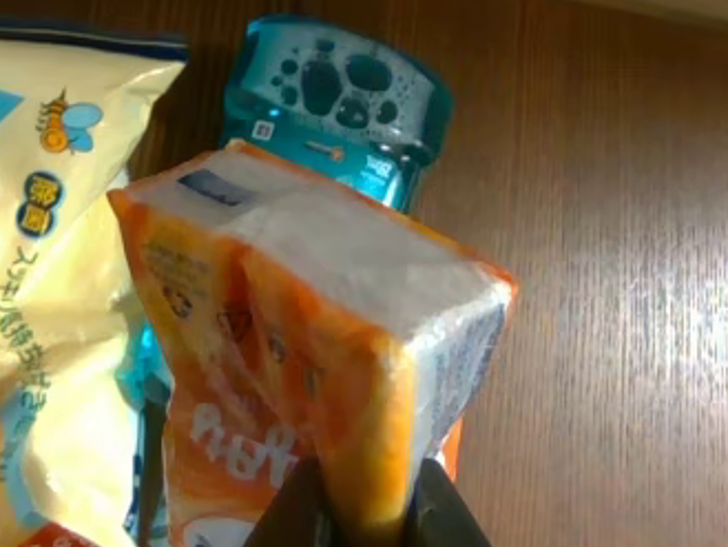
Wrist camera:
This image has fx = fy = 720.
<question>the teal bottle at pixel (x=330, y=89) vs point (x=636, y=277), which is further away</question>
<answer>point (x=636, y=277)</answer>
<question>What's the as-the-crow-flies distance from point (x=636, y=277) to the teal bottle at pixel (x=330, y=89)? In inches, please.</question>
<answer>5.8 inches</answer>
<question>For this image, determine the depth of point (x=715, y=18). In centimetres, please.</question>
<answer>31.4 centimetres</answer>
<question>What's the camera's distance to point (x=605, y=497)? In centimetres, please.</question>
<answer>27.3 centimetres</answer>
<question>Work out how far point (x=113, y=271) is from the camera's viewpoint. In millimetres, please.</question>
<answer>218 millimetres</answer>
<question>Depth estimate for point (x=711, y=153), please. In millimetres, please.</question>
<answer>306 millimetres</answer>
